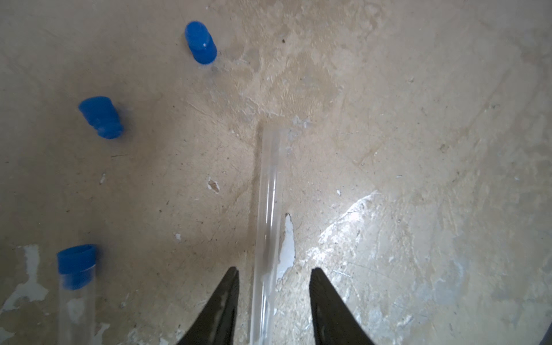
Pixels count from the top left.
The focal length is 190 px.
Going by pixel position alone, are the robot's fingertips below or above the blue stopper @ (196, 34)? In the photo, the robot's fingertips are below the blue stopper @ (196, 34).
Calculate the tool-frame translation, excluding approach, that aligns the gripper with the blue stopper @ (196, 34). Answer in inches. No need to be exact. Move 2 inches left and 4 inches up.
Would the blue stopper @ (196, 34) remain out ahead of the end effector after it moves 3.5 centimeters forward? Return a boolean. true
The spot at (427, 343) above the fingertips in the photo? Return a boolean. False.
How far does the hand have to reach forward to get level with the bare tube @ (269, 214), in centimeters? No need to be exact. Estimated 4 centimeters.
